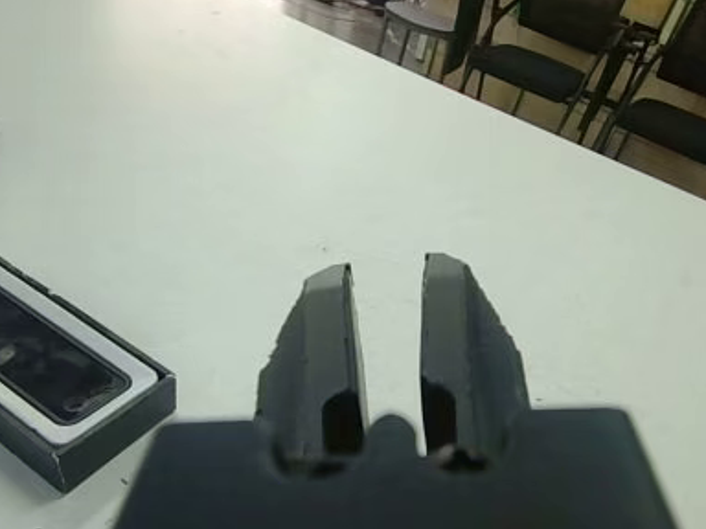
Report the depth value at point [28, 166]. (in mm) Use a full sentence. Point [28, 166] appears at a camera distance of 357 mm.
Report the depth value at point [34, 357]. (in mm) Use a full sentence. Point [34, 357] appears at a camera distance of 214 mm.
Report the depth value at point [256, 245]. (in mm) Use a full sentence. Point [256, 245] appears at a camera distance of 335 mm.
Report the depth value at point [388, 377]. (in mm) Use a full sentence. Point [388, 377] appears at a camera distance of 265 mm.
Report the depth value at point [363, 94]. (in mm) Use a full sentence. Point [363, 94] appears at a camera distance of 595 mm.
